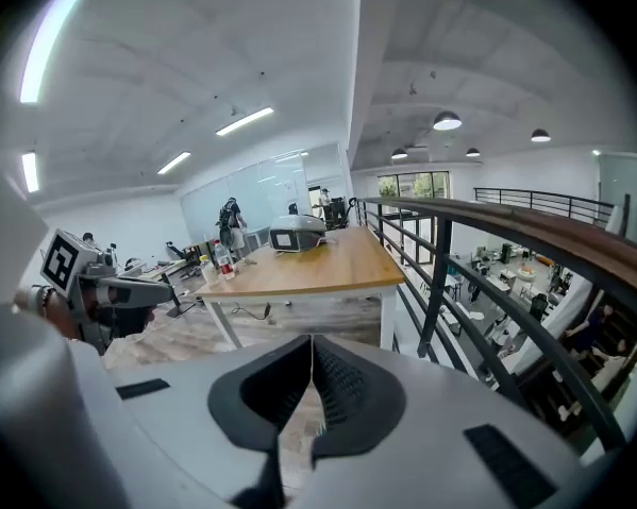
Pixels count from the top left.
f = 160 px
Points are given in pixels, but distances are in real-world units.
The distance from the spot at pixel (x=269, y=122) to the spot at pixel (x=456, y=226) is 7.29 m.
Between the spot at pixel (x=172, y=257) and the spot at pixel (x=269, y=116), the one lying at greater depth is the spot at pixel (x=172, y=257).
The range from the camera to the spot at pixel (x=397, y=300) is 1.41 m.
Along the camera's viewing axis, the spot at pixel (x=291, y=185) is 3.75 m out.
